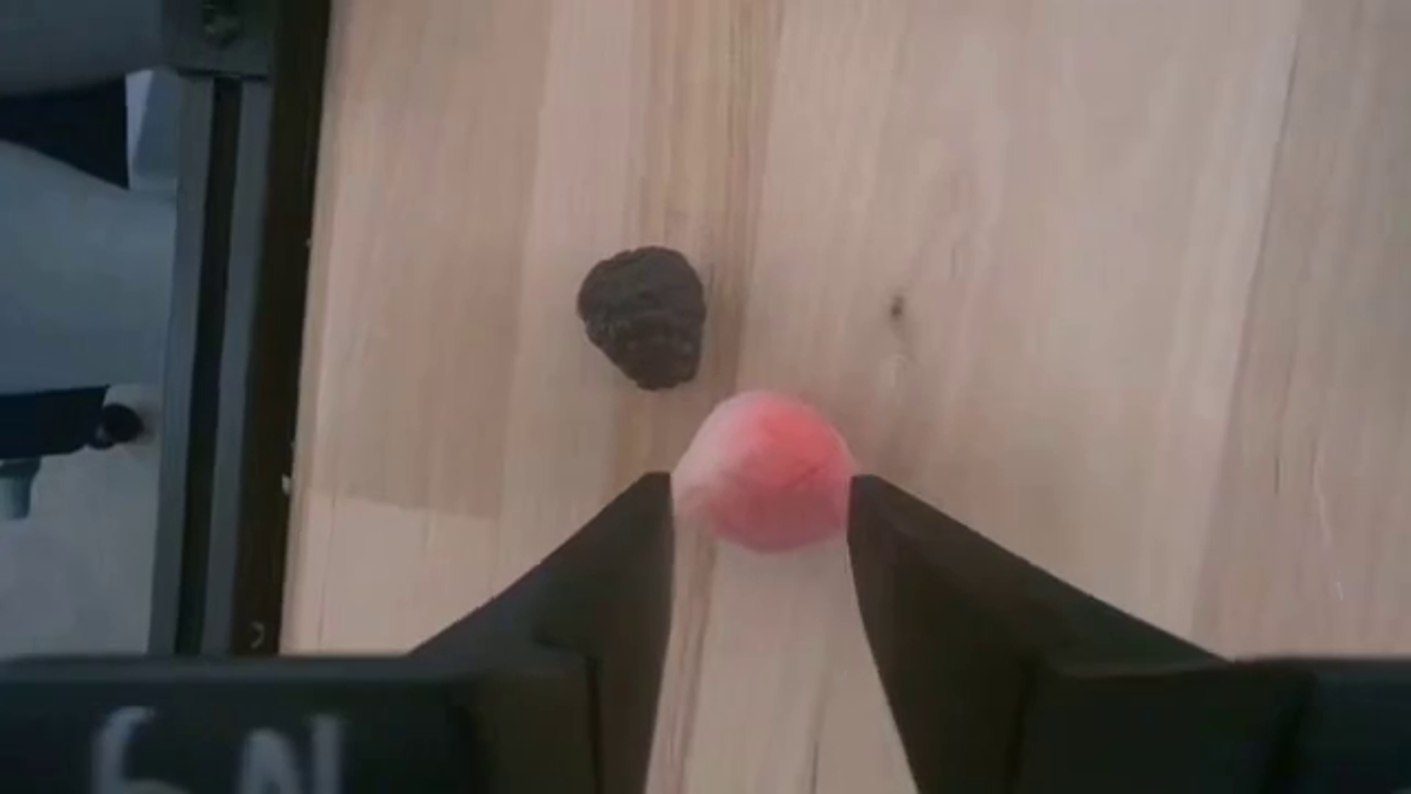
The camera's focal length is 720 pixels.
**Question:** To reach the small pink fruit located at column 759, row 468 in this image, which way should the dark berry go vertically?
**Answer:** down

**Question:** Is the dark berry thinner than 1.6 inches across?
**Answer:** Yes

